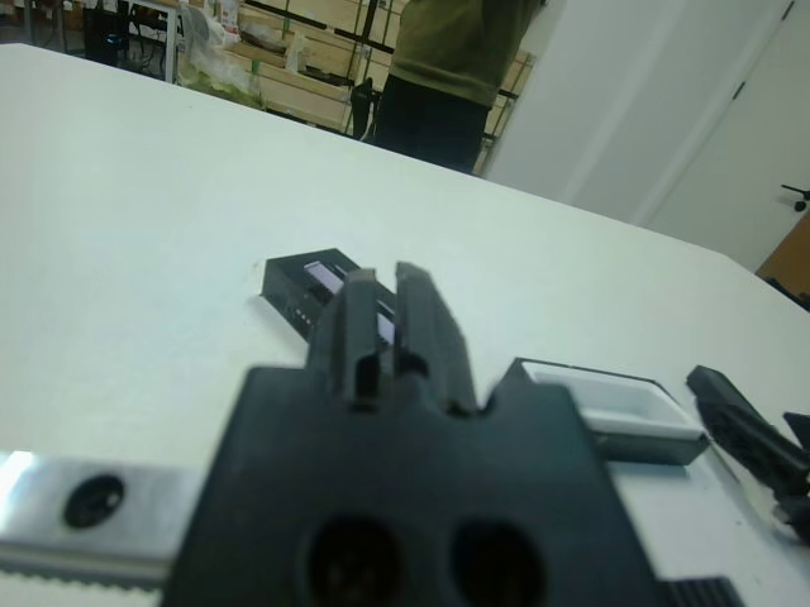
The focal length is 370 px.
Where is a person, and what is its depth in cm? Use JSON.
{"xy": [456, 51], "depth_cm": 94.8}
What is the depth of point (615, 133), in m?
2.34
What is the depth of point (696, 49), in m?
2.04
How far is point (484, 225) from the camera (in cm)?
45.9
